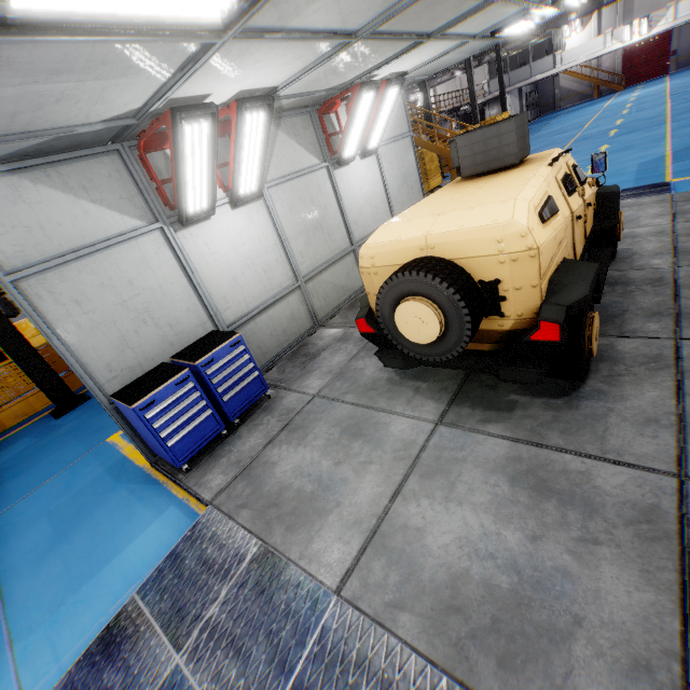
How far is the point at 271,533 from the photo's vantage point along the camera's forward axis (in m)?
3.41

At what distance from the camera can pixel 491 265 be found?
309 centimetres

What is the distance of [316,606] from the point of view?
2721 millimetres

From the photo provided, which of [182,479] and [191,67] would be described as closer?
[191,67]

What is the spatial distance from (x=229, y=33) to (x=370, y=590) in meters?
4.39

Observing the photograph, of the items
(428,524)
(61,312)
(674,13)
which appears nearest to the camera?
(428,524)

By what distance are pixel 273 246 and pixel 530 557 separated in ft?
19.6

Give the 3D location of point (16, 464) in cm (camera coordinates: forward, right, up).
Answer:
(702, -668, -243)

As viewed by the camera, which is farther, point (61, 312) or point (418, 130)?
point (418, 130)

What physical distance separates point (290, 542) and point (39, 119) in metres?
4.54

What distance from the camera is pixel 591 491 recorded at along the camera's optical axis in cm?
278

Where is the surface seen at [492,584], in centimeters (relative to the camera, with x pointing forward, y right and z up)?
(245, 105, -170)

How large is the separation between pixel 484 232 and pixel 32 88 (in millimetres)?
3716

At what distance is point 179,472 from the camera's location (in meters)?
4.71

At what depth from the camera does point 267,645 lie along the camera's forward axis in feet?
8.63

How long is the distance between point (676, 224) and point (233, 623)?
8909mm

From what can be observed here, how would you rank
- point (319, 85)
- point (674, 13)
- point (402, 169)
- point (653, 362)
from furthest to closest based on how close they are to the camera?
point (674, 13) > point (402, 169) > point (319, 85) > point (653, 362)

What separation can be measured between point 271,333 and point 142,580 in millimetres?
4110

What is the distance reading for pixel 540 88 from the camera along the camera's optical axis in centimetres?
4362

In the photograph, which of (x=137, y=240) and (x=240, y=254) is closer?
(x=137, y=240)

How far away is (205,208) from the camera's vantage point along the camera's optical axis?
5.30 metres

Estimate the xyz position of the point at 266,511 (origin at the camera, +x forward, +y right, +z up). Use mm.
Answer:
(3658, -829, -1766)

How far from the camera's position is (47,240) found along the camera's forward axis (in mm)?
4109
